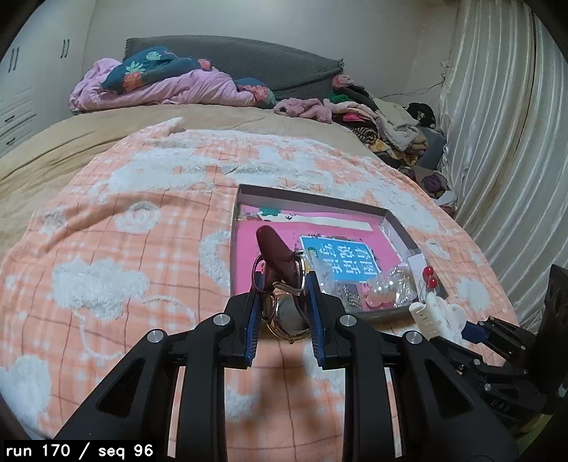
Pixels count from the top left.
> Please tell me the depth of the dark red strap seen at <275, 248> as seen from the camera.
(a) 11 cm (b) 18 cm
a
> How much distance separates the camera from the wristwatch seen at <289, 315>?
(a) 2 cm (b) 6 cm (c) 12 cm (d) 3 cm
c
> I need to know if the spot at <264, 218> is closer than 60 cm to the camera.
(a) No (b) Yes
b
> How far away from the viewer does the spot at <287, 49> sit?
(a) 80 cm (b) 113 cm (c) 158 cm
c
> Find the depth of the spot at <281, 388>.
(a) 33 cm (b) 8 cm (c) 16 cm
c
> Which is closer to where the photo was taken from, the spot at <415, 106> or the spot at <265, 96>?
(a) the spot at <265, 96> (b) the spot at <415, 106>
a
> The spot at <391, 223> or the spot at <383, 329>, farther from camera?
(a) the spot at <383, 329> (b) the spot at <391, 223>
b
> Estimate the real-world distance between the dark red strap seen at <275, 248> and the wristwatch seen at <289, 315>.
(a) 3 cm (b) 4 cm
b
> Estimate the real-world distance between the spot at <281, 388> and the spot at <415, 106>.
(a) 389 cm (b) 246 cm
b
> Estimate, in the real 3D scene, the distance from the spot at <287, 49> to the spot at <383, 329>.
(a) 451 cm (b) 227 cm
b
